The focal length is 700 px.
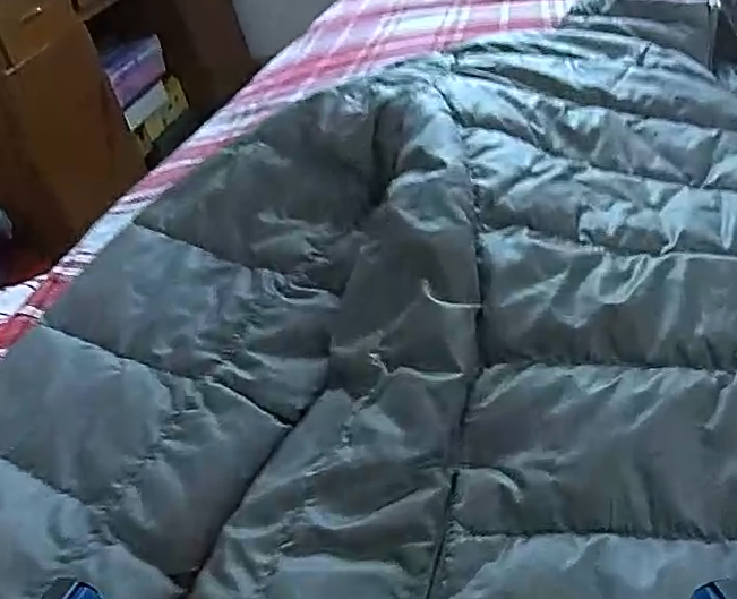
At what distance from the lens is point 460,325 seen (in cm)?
21.5

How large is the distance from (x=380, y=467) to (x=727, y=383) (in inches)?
4.18

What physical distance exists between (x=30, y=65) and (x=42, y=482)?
1.431 meters

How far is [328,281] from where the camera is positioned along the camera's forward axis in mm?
282

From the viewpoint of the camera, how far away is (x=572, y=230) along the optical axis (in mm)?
243

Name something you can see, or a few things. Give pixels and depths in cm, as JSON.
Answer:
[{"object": "jacket", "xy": [669, 341], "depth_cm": 20.2}, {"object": "brown wooden desk", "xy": [46, 80], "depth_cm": 142.4}]

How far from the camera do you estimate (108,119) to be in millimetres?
1632

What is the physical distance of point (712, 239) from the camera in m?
0.241

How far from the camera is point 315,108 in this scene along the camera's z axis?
0.342 m

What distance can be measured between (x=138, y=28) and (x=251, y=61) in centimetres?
47.8

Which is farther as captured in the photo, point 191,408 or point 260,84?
point 260,84

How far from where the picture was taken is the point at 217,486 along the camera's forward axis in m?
0.218

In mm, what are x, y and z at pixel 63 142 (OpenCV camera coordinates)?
(-700, -378, 1489)

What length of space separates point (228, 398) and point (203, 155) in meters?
0.297

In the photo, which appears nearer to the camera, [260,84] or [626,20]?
[626,20]

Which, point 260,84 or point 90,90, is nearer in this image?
point 260,84

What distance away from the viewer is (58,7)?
1438mm

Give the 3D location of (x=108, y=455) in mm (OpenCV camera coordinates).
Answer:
(-95, 54, 237)
